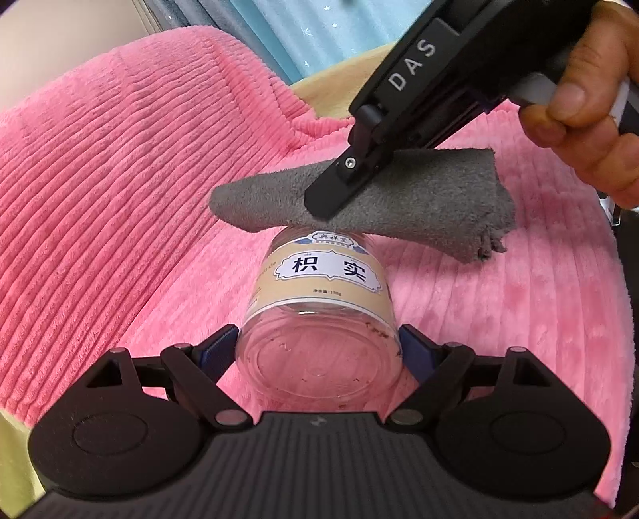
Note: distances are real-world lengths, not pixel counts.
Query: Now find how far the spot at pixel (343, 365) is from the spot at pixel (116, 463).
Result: 100 mm.
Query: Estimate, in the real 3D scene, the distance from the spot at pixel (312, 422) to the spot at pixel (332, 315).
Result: 60 mm.
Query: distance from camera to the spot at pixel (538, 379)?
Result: 71 mm.
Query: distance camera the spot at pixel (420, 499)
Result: 37 mm.
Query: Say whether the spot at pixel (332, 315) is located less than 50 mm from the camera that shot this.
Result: Nope.
